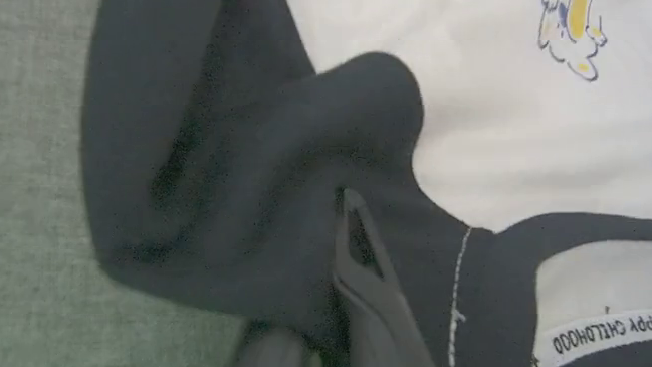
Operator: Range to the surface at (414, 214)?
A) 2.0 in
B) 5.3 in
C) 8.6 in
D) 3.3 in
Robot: B
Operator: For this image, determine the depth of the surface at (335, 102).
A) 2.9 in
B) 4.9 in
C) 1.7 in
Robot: B
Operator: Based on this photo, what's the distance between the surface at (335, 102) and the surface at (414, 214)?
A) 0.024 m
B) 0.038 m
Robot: B
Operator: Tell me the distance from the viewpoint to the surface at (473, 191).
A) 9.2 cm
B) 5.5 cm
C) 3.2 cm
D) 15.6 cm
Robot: D
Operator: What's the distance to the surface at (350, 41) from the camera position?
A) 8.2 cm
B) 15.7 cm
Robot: B
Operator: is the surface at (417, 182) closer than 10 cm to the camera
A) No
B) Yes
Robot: A
